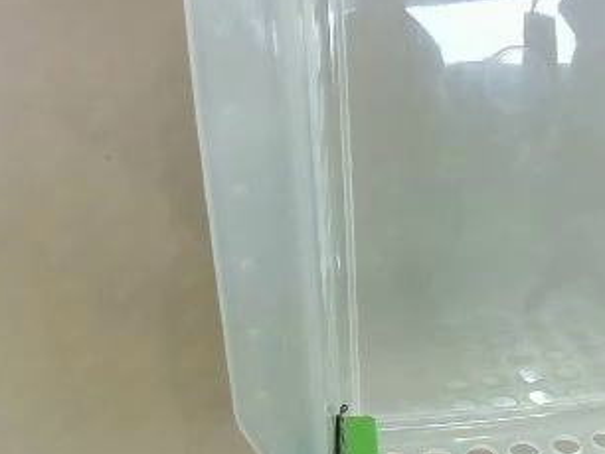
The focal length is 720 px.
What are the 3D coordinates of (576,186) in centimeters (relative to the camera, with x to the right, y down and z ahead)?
(7.5, -1.1, 18.6)

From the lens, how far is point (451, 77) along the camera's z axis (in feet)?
0.577

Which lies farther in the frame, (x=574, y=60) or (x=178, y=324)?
(x=178, y=324)

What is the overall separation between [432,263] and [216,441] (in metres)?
0.085

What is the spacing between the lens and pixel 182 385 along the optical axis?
0.673 ft

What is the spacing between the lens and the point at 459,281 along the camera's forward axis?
19.8cm

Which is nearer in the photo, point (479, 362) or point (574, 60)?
point (574, 60)

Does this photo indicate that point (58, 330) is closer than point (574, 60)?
No

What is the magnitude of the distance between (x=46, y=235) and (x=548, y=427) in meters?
0.152

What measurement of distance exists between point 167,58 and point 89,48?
0.066 feet

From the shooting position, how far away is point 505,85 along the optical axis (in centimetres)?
17.6

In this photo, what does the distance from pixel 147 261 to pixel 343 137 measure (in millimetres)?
62

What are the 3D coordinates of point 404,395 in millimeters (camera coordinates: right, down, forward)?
(30, 50, 208)

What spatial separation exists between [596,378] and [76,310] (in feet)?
0.509

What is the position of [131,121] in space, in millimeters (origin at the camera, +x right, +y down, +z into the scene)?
(-43, -27, 177)

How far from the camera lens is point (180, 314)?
0.196 metres

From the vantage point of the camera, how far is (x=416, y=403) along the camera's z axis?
0.679ft

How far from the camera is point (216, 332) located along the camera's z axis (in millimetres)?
198

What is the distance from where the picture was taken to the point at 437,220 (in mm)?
191

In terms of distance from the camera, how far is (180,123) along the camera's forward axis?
0.176m
